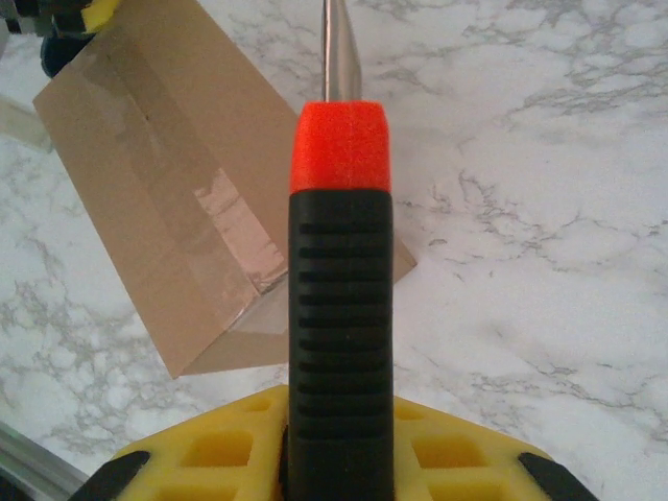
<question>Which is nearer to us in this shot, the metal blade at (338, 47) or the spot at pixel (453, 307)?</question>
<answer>The metal blade at (338, 47).</answer>
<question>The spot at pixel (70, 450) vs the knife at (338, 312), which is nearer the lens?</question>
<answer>The knife at (338, 312).</answer>
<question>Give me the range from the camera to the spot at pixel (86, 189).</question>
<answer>25.5 cm.</answer>
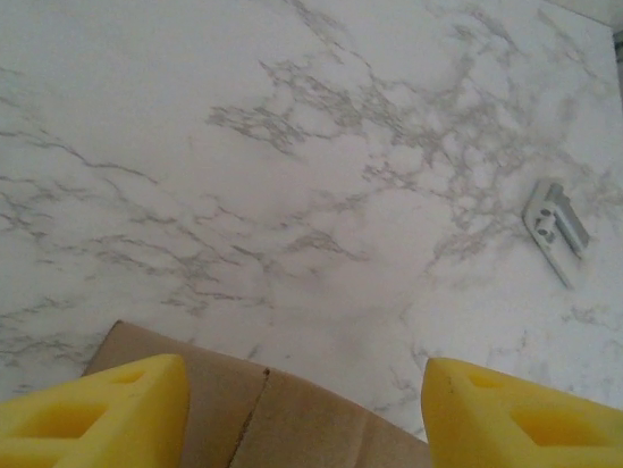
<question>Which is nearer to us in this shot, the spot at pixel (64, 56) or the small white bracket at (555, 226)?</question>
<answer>The spot at pixel (64, 56).</answer>
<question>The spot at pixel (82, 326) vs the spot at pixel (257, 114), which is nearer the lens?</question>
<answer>The spot at pixel (82, 326).</answer>
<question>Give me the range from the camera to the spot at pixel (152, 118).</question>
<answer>24.2 cm.</answer>
